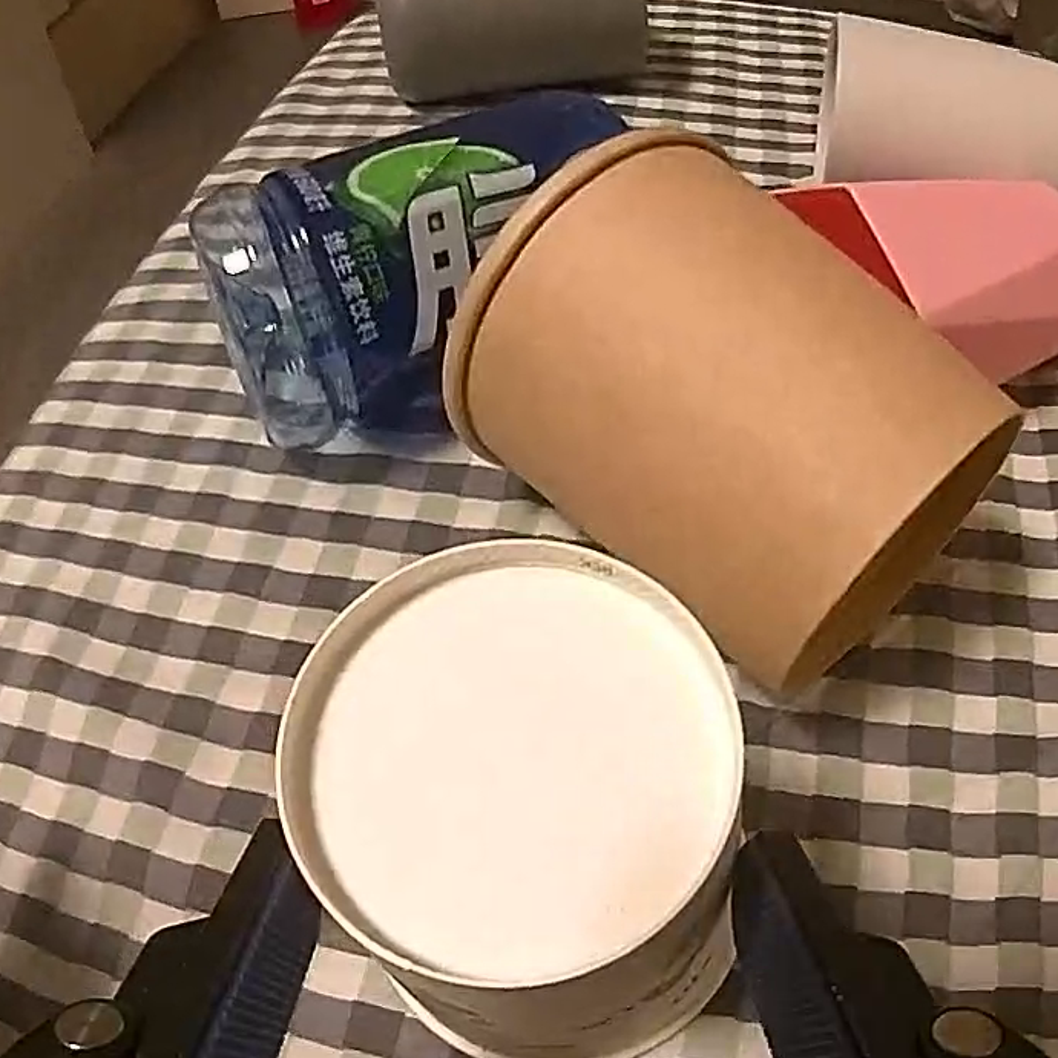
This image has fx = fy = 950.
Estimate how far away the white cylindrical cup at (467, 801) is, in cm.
10.5
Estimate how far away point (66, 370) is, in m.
0.273
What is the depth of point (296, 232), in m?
0.194
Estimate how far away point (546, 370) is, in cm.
16.8
